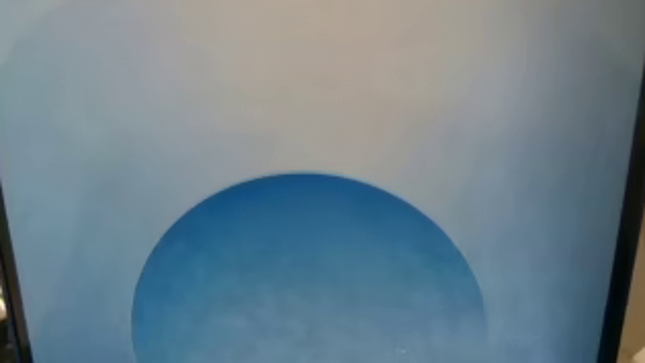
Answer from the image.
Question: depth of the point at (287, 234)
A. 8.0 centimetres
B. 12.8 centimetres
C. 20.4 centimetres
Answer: A

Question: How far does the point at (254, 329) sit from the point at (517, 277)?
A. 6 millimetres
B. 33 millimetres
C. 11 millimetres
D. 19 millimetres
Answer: B

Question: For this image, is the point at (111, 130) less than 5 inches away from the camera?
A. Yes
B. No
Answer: A

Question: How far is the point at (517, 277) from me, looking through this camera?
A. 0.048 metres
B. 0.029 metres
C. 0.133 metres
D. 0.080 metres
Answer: D

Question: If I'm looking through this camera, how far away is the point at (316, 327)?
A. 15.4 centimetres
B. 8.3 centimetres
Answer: B

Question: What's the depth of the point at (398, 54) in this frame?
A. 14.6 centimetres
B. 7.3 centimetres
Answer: B

